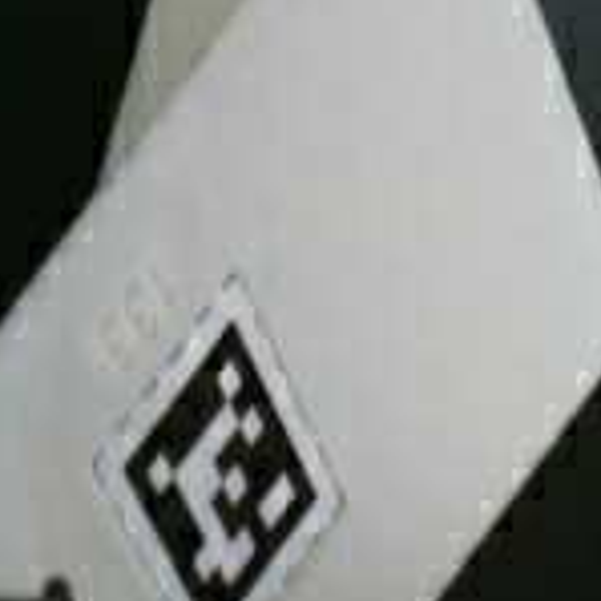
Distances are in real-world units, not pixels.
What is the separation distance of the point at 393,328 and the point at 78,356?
0.044 meters

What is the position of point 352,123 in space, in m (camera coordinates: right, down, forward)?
(0.008, -0.014, 0.091)

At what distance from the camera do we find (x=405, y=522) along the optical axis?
9.7 centimetres

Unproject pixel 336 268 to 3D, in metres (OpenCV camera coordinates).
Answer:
(0.005, -0.003, 0.093)

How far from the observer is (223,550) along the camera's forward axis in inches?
3.80

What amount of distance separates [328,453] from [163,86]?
0.052m

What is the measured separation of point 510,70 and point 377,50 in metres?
0.020

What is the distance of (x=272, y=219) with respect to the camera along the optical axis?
0.302 ft

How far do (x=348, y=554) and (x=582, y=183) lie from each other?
48mm

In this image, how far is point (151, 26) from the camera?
12.2 centimetres

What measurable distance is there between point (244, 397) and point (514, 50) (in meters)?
0.049

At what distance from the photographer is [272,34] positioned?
3.50 inches

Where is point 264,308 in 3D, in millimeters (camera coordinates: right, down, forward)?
(-5, 1, 93)

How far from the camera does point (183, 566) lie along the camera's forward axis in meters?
0.096

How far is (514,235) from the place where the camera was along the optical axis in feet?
0.304

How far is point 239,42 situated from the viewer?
88mm

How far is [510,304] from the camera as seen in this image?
0.307 ft
